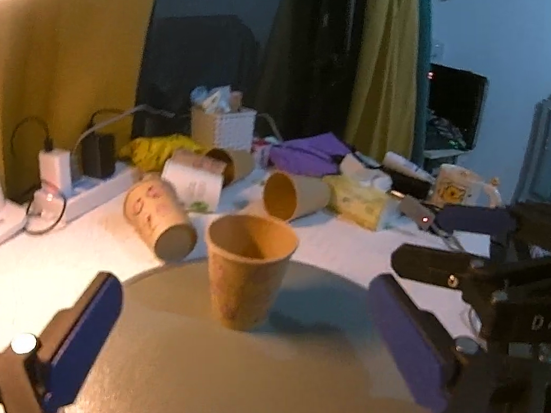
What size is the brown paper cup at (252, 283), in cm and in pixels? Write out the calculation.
Real span ~ 9.8 cm
Endpoints: (252, 215), (252, 327)
Apparent span = 327 - 215 = 112 px
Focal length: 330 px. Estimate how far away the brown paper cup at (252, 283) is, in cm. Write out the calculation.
Depth = focal length * real span / apparent span = 330 * 9.8 / 112 = 28.9 cm
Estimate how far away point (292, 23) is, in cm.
117.6
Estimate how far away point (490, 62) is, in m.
1.517
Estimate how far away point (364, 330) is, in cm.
27.1
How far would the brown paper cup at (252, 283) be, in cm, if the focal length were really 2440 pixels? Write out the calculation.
Depth = focal length * real span / apparent span = 2440 * 9.8 / 112 = 213.5 cm
